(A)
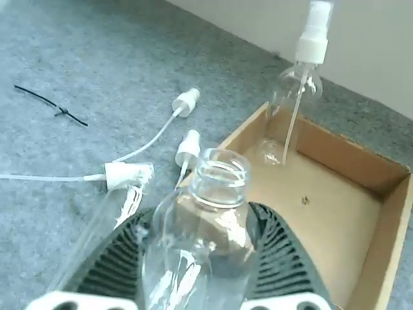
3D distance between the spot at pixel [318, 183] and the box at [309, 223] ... 1.9 in
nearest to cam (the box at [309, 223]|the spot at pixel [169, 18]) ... the box at [309, 223]
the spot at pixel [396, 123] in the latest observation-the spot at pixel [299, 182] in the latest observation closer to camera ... the spot at pixel [299, 182] in the latest observation
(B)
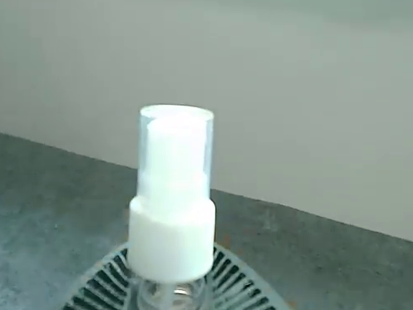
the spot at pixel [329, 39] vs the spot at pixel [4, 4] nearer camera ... the spot at pixel [329, 39]
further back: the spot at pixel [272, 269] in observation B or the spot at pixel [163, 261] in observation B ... the spot at pixel [272, 269] in observation B
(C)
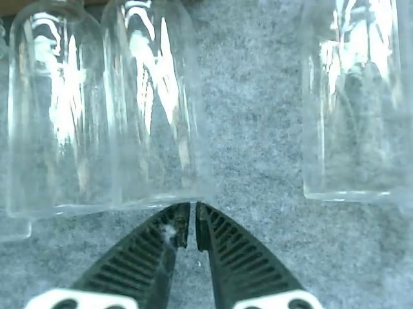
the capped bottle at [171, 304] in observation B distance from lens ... 3.9 in
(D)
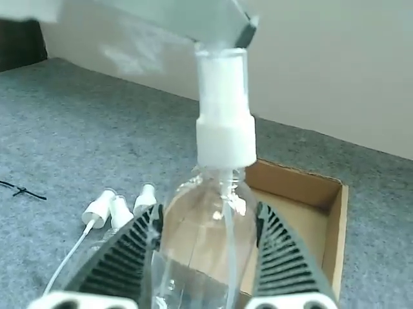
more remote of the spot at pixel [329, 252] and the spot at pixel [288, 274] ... the spot at pixel [329, 252]
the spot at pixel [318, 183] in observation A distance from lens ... 11.5 in
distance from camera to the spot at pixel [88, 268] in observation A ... 3.2 in
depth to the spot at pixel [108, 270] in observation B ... 4.0 in
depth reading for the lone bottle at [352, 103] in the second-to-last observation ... 5.5 in
